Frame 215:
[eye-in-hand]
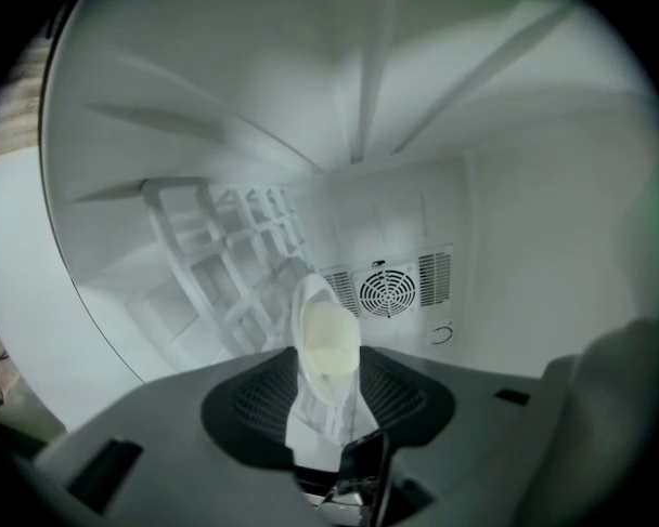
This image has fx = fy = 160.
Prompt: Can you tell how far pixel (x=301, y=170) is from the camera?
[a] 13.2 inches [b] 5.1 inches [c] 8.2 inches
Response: [b] 5.1 inches

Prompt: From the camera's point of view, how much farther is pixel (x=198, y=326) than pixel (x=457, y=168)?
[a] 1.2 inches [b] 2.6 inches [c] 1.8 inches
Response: [a] 1.2 inches

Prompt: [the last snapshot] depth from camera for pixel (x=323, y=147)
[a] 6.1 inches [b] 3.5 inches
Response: [b] 3.5 inches

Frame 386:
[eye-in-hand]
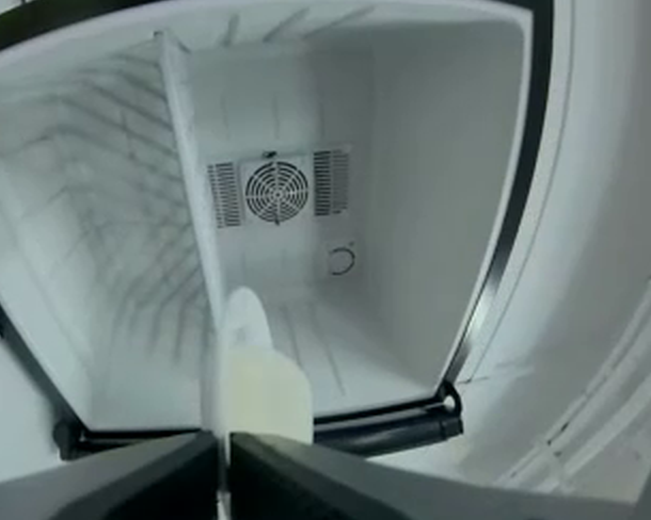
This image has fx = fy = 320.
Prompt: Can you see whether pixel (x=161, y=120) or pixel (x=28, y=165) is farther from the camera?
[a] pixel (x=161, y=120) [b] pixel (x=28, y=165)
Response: [a] pixel (x=161, y=120)

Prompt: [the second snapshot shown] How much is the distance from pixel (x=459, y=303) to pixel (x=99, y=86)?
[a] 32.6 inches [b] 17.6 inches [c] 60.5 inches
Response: [b] 17.6 inches

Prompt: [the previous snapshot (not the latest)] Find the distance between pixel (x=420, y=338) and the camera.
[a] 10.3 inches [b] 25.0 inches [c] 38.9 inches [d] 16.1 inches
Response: [a] 10.3 inches

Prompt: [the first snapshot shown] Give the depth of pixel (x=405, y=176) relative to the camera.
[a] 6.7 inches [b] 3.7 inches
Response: [a] 6.7 inches

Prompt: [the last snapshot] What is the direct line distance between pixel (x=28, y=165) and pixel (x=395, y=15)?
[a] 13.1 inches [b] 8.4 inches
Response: [a] 13.1 inches

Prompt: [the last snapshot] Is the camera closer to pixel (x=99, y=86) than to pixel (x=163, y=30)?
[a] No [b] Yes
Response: [a] No

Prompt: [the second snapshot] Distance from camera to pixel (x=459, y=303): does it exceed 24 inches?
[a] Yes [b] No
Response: [b] No

